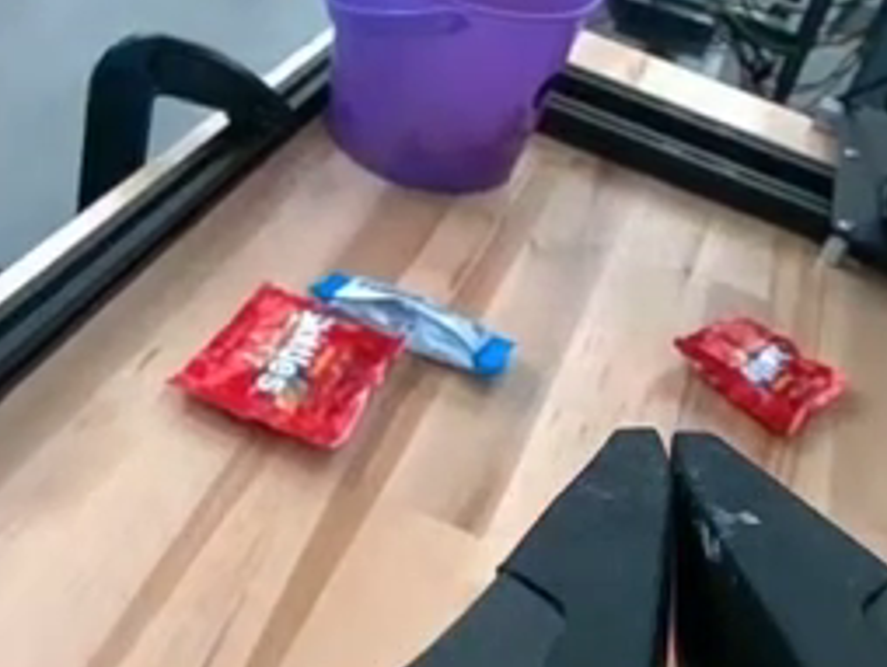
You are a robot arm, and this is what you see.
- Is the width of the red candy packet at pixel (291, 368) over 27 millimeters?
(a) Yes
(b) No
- (a)
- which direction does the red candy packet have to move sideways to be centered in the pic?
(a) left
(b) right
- (b)
